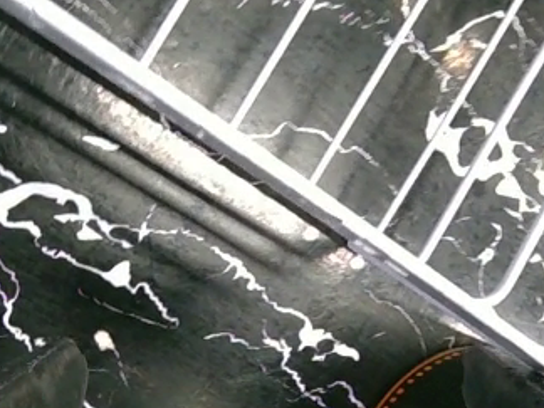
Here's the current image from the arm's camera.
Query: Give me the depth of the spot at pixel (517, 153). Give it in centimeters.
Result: The spot at pixel (517, 153) sits about 25.4 centimeters away.
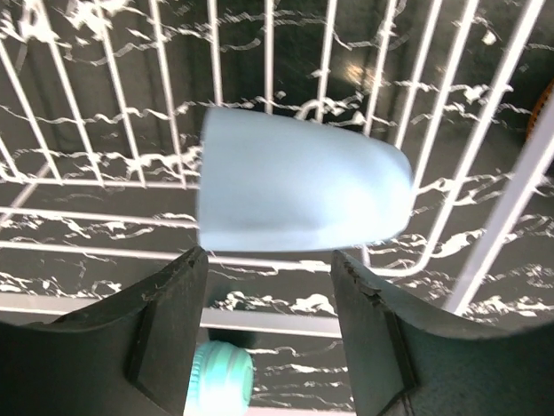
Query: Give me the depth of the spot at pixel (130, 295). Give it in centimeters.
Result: The spot at pixel (130, 295) sits about 9.0 centimeters away.
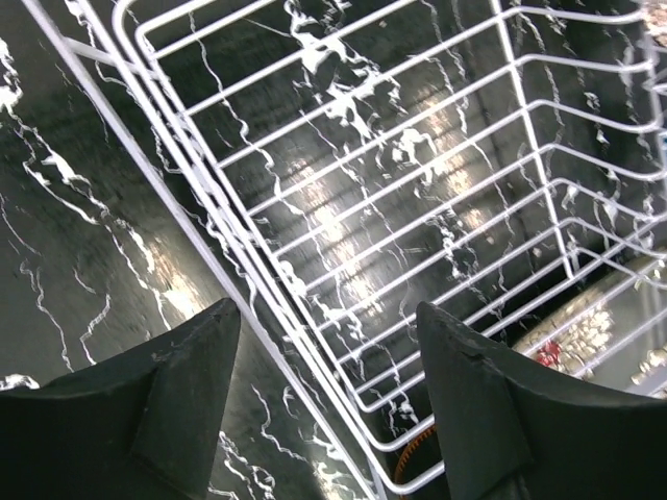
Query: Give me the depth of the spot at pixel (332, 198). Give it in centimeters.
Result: The spot at pixel (332, 198) sits about 26.6 centimeters away.
